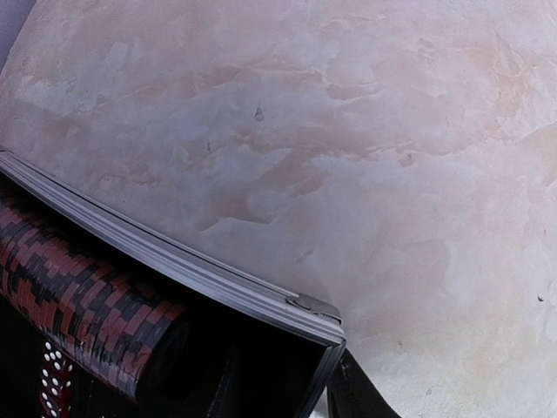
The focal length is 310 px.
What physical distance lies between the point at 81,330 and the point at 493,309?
0.487 feet

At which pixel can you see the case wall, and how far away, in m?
[191, 277], 0.081 m

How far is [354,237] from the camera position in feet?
0.356

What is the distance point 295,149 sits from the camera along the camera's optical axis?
4.41 inches

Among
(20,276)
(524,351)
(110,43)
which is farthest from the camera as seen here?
(110,43)

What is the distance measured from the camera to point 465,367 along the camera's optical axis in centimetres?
10.1

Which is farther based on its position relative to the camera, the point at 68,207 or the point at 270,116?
the point at 270,116

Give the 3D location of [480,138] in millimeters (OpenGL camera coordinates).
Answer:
(82, 29, -104)

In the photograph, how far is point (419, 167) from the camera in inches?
4.21

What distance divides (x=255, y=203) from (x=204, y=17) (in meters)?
0.089

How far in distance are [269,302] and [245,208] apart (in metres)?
0.042

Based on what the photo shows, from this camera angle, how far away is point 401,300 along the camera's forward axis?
0.105 metres

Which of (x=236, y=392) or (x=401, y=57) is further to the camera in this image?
(x=401, y=57)

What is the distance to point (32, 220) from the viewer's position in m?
0.088

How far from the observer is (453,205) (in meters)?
0.105

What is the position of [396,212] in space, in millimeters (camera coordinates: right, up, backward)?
(43, -1, -107)

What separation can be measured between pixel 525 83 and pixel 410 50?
6.0 centimetres

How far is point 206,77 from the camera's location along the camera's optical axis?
0.385ft
